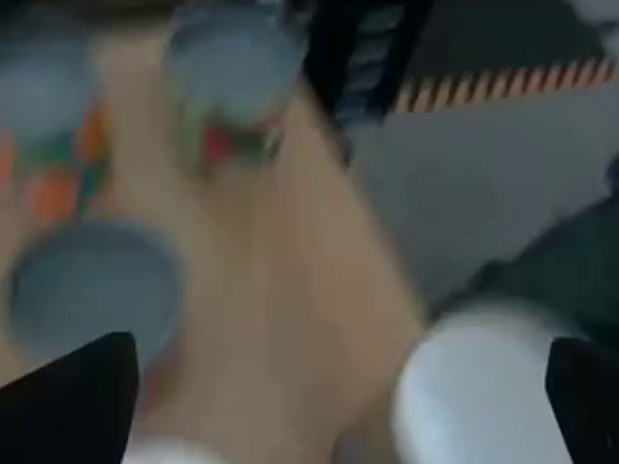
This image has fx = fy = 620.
(1) Looking at the can near [234, 56], how wide is it?
Solution: approximately 0.056 meters
